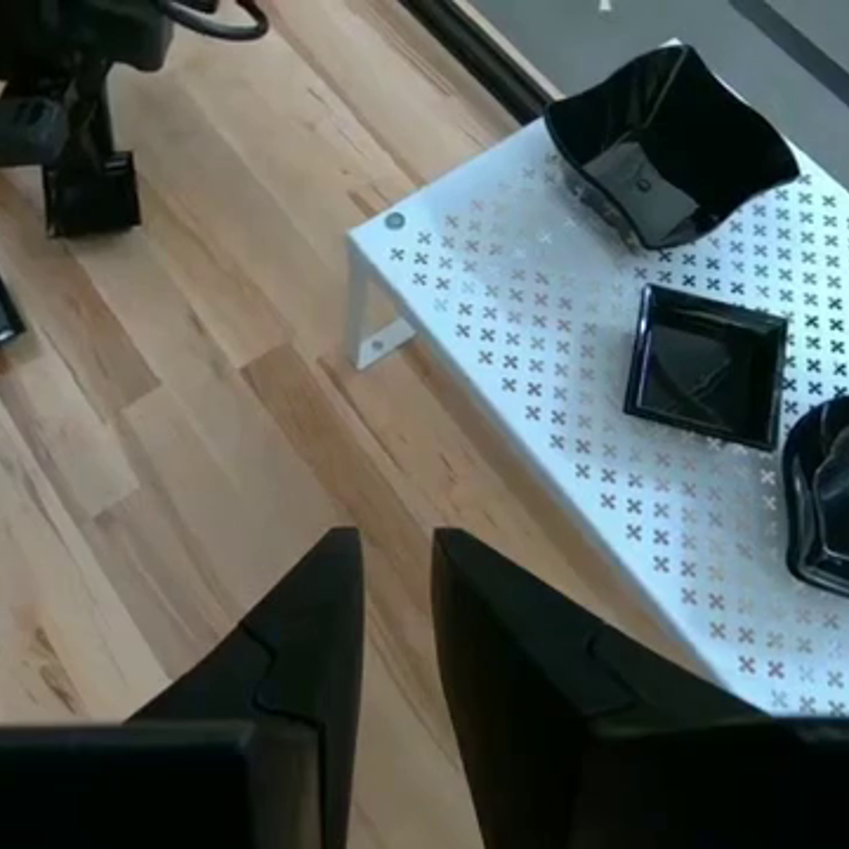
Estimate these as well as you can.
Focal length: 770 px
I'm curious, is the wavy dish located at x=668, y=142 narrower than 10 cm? yes
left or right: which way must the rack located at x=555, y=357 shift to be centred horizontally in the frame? left
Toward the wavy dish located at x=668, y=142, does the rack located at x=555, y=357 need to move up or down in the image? up
